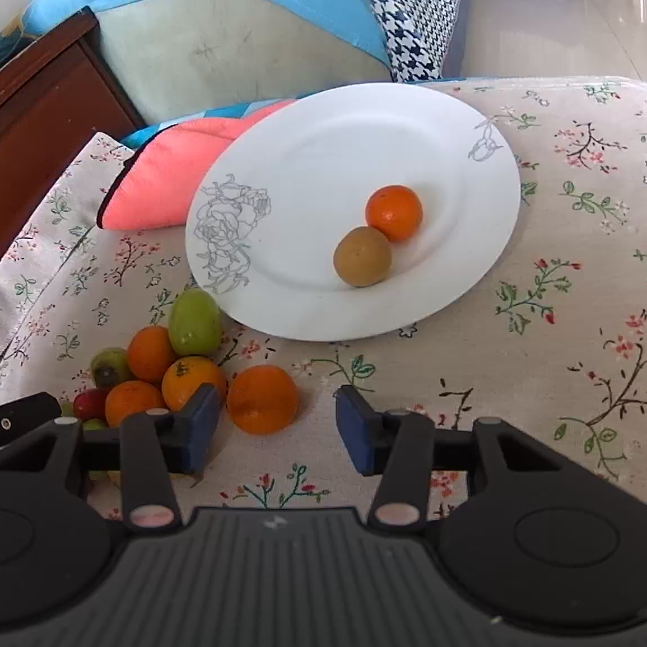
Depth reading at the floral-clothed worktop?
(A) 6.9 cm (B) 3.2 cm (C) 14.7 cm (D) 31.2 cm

(C) 14.7 cm

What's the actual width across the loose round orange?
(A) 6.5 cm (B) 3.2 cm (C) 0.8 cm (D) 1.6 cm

(B) 3.2 cm

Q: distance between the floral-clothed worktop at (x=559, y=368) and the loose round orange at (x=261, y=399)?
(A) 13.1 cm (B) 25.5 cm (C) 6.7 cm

(A) 13.1 cm

